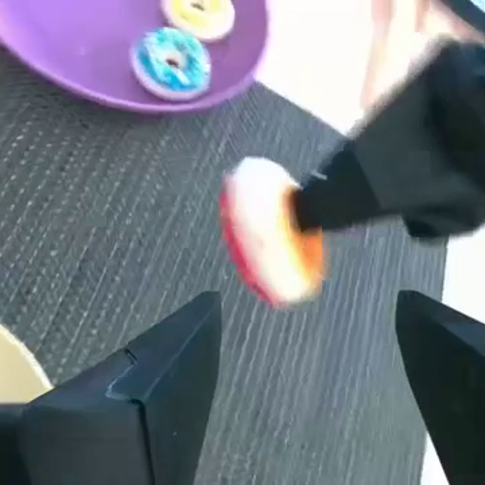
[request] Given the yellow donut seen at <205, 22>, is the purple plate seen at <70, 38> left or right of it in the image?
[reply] left
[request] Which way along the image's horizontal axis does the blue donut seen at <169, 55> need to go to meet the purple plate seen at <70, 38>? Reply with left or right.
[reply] left
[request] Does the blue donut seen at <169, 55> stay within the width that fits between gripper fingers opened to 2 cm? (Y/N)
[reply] N
